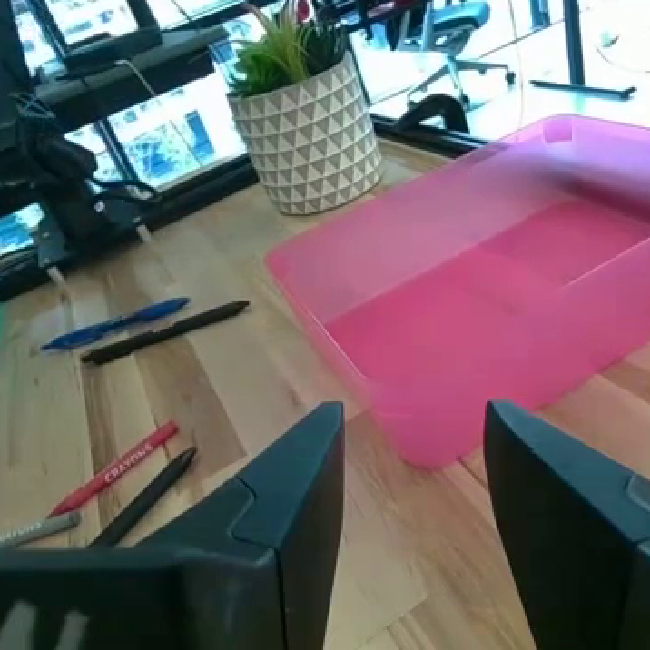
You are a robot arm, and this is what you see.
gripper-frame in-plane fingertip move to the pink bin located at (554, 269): right 118 millimetres, then down 52 millimetres
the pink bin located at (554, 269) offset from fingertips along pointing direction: 297 millimetres
